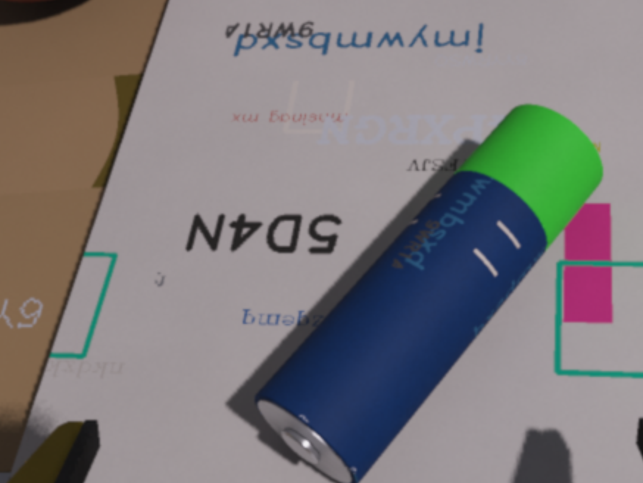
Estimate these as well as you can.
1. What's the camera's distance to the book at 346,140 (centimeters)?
21cm.
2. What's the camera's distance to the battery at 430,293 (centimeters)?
16cm.
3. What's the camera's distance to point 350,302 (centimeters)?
16cm.
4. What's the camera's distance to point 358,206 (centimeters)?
20cm.
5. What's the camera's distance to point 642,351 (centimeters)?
17cm.
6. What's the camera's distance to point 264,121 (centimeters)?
22cm.
